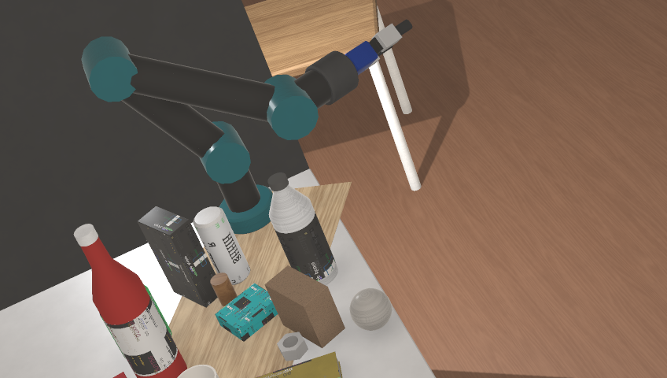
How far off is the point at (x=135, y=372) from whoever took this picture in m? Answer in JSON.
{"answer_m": 1.85}
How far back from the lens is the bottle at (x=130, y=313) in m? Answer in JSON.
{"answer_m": 1.77}
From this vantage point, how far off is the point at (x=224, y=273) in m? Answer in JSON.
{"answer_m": 1.97}
